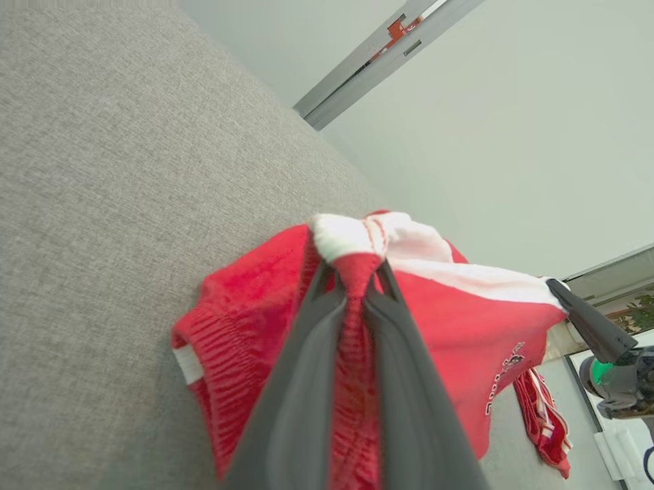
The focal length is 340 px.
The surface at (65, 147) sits 14.8cm from the camera.
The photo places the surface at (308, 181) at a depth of 29.0cm.
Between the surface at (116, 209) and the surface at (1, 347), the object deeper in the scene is the surface at (116, 209).
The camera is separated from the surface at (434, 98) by 63.8cm.
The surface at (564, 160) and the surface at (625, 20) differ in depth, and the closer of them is the surface at (625, 20).
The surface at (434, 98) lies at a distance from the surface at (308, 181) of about 48.0cm.
